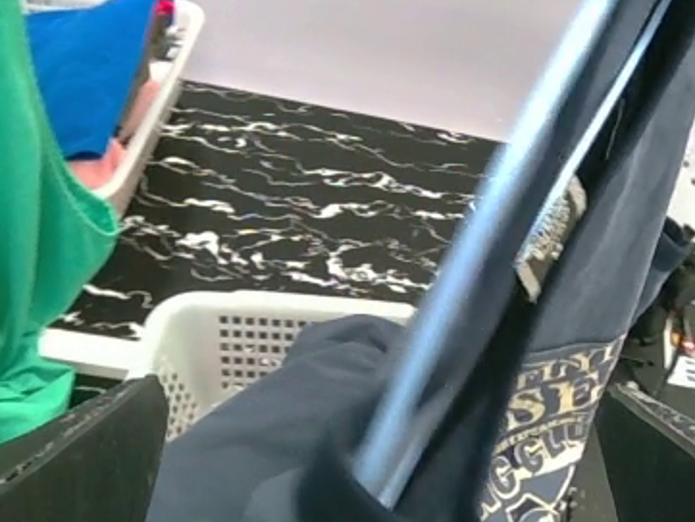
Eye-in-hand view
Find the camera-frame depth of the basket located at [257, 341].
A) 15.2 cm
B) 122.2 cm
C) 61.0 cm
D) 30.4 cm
C
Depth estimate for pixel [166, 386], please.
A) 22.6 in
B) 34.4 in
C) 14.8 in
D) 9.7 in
A
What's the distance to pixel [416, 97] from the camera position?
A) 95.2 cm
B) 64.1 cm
A
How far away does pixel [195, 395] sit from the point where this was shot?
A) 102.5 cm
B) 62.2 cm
B
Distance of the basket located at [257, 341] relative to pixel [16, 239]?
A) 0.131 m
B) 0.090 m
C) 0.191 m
C
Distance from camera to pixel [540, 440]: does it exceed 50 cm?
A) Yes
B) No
B
